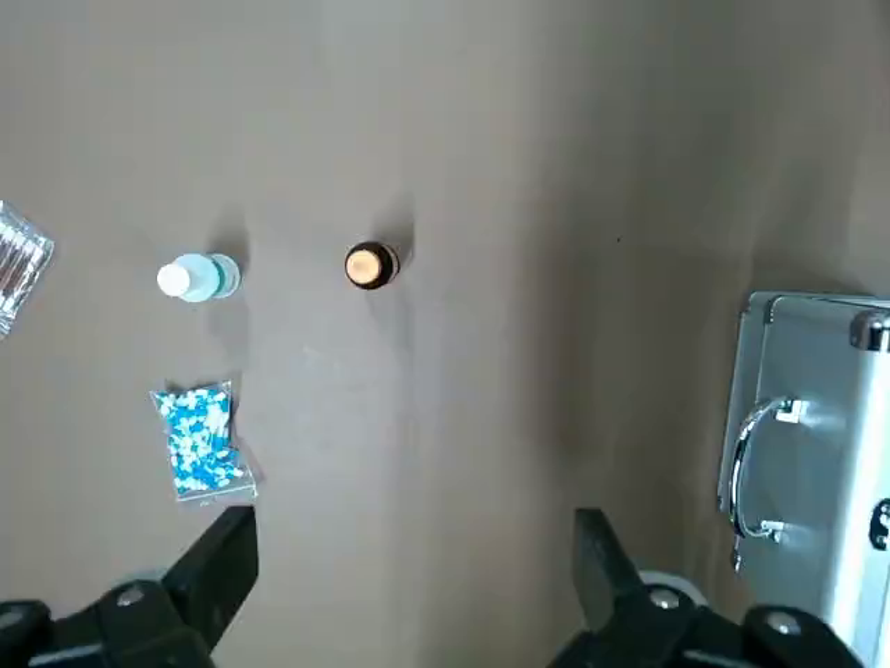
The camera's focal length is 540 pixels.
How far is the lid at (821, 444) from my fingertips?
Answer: 13.1 inches
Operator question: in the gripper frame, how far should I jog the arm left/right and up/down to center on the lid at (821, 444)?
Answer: 10.1 inches right, then 1.8 inches down
